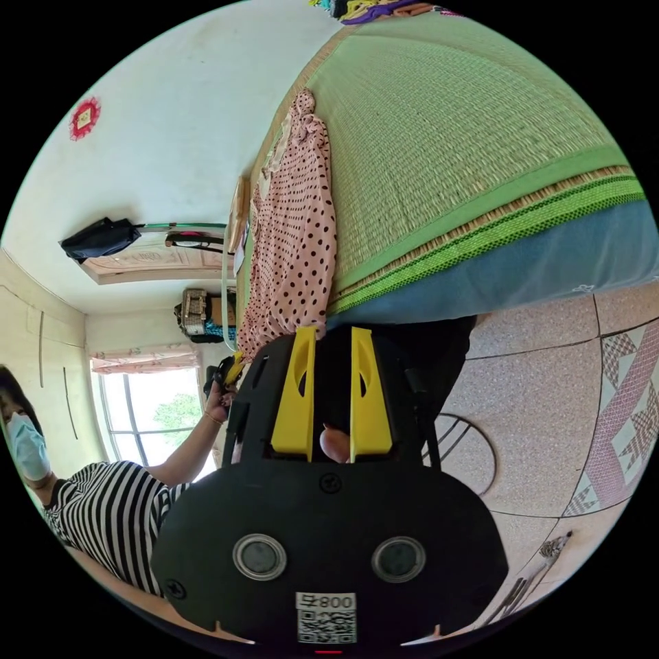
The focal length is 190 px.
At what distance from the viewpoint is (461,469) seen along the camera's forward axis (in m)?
0.56

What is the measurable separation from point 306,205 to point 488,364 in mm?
690

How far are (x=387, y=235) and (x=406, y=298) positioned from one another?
5.6cm

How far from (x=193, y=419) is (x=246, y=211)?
10.003 ft

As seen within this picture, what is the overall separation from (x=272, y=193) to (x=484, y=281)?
548mm

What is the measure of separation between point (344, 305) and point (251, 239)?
0.72 meters

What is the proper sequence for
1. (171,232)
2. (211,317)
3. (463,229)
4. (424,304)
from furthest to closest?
(211,317)
(171,232)
(424,304)
(463,229)

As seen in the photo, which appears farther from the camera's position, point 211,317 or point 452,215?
point 211,317

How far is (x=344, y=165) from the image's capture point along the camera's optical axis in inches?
7.53

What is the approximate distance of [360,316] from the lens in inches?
8.38

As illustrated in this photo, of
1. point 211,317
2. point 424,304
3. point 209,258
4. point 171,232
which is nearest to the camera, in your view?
point 424,304

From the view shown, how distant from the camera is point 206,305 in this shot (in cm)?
212.4

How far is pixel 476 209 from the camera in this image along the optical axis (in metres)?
0.08

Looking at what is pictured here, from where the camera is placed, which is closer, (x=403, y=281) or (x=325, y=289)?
(x=403, y=281)

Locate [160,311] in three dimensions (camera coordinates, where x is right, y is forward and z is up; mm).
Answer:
(-2580, 2190, 344)

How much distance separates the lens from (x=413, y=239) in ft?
0.41

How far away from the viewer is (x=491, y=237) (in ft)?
0.26

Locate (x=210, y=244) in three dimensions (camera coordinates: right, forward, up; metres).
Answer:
(-0.920, 1.187, 0.678)

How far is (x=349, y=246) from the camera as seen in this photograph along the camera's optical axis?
0.19 metres

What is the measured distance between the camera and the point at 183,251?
134.9 cm

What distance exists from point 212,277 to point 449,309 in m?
2.38

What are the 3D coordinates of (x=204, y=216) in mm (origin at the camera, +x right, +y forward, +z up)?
(-910, 1034, 832)

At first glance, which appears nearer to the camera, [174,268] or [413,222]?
[413,222]
